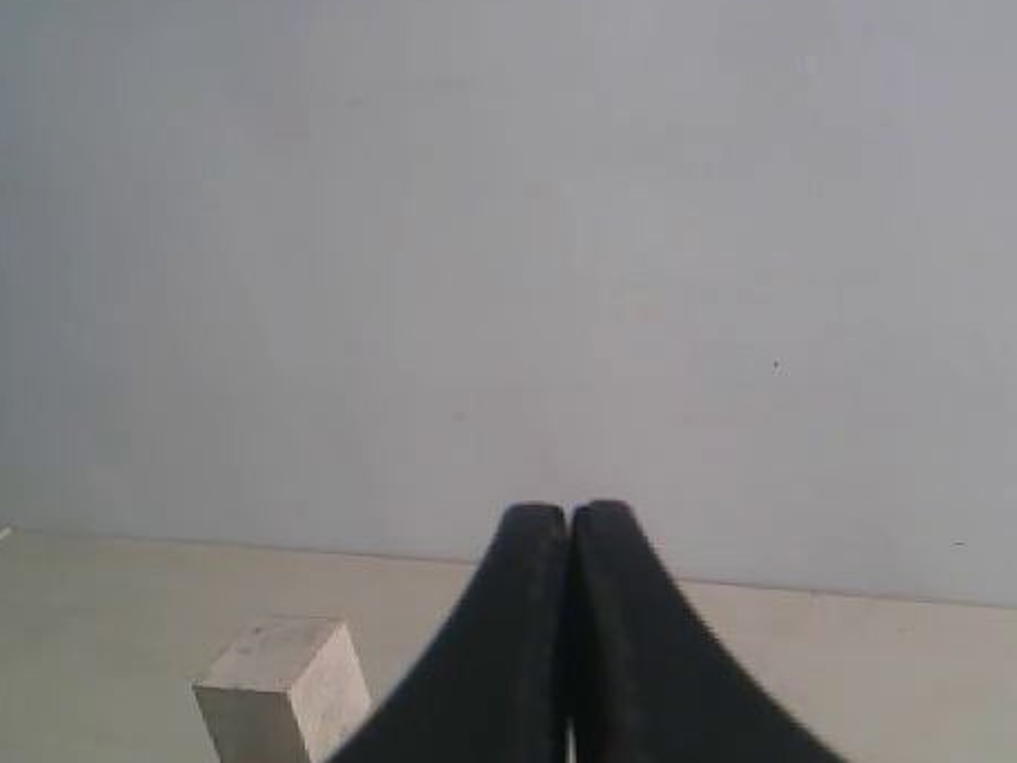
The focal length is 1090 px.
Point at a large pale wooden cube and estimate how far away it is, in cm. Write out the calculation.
Location: (283, 695)
Edge pixels: (206, 722), (361, 673)
Span in pixels = sqrt((361 - 206)^2 + (722 - 673)^2) = 163 px
True span ≈ 5.4 cm
Distance from the camera = focal length * true span / span in pixels = 1090 * 5.4 / 163 = 36.1 cm
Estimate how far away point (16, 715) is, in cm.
75.9
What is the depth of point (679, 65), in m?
0.604
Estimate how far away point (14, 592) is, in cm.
91.4
